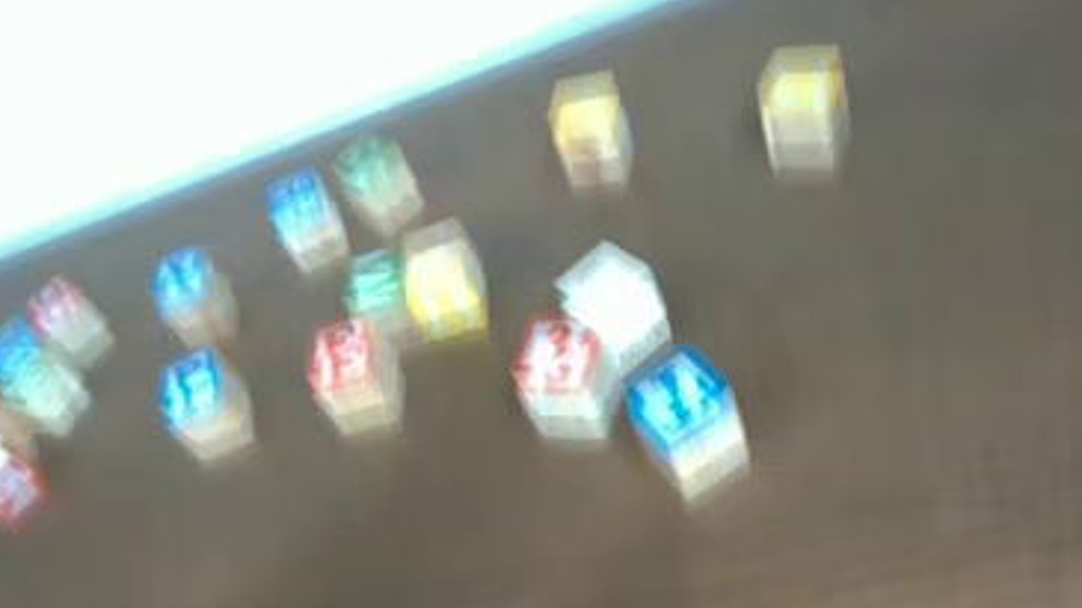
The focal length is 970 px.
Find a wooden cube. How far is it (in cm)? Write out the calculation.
Pixel: (561, 372)
Edges: (558, 440), (573, 320)
Apparent span = sqrt((573 - 558)^2 + (440 - 320)^2) = 121 px
Real span: about 5.0 cm
Depth = focal length * real span / apparent span = 970 * 5.0 / 121 = 40.1 cm
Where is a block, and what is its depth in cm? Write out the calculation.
Pixel: (804, 87)
Edges: (763, 111), (846, 111)
Apparent span = 846 - 763 = 83 px
Real span: about 3.7 cm
Depth = focal length * real span / apparent span = 970 * 3.7 / 83 = 43.2 cm
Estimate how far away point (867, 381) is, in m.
0.362
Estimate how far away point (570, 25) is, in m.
0.601
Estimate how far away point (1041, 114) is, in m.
0.412
